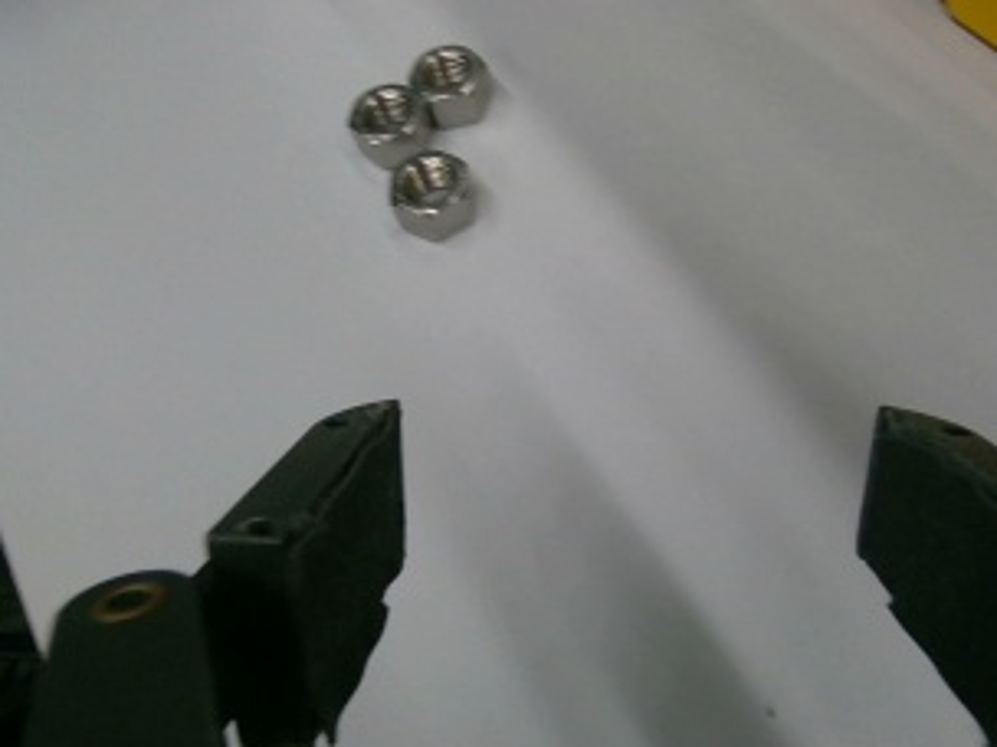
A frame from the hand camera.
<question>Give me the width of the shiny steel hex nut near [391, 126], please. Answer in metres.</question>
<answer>0.022</answer>
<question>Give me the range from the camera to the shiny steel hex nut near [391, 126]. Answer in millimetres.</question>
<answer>212</answer>
